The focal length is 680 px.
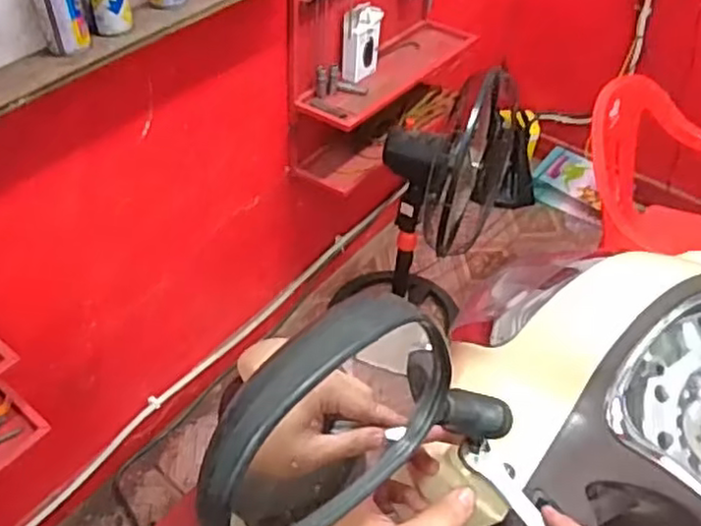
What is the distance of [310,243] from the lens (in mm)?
1922

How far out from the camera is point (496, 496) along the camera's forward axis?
1.390ft

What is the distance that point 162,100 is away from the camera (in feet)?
4.071

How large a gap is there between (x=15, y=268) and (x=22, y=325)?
4.64 inches

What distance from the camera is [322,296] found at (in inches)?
82.08

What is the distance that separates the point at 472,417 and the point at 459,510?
0.247 ft

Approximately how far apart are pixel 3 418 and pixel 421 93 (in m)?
1.294

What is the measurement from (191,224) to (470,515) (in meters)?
1.168

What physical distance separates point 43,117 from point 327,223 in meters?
1.008

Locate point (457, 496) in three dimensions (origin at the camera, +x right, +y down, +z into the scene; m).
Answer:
(0.060, 0.136, 0.413)

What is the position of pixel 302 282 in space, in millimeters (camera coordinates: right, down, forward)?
(-150, 56, 1990)

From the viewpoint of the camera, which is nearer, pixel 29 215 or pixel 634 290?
pixel 634 290

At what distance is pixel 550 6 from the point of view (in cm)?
215.2

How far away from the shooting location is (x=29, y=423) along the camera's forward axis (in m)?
1.124

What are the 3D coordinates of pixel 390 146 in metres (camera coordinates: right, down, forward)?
(0.083, -0.264, 1.549)

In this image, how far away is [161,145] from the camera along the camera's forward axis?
4.263 ft

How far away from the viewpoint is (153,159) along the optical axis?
4.254 feet

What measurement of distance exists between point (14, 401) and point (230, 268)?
0.645m

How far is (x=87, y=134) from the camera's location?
3.682 ft
